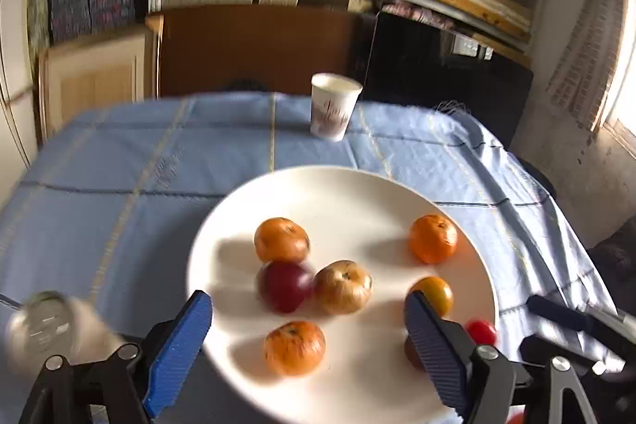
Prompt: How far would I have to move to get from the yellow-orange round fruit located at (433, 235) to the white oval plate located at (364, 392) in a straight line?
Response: ~5.7in.

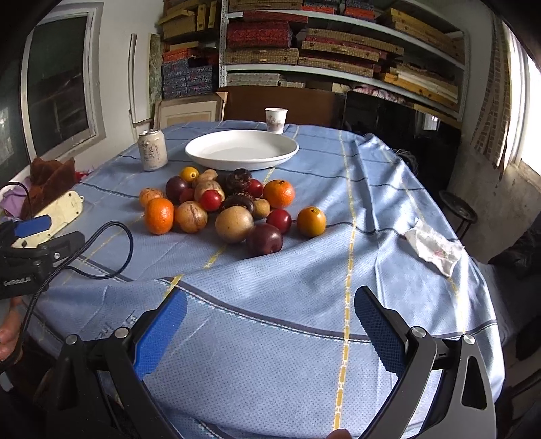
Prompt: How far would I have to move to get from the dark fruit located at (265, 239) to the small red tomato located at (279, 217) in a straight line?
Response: ~1.9in.

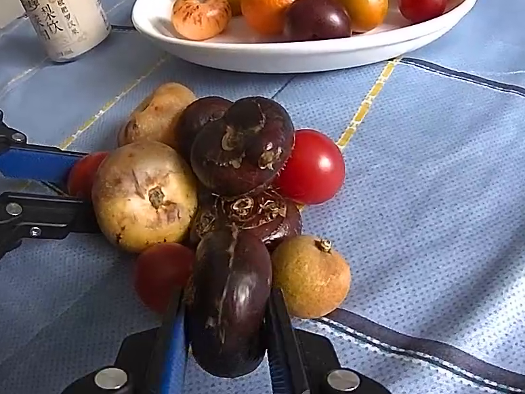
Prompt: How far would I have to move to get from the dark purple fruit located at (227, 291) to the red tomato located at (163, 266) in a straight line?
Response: ~2.0in.

